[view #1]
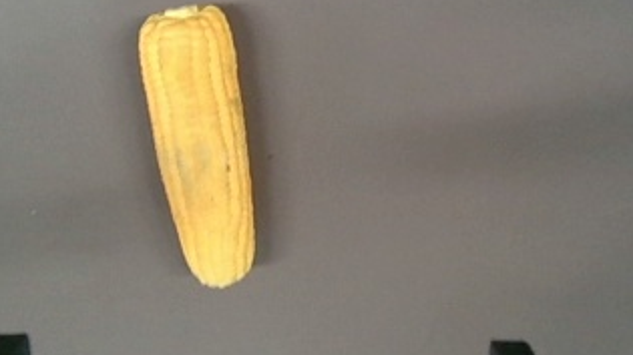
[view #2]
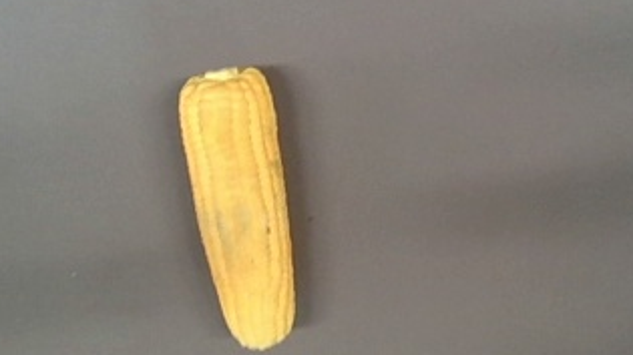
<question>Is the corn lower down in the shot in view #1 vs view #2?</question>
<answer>no</answer>
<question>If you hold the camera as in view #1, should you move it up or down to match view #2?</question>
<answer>up</answer>
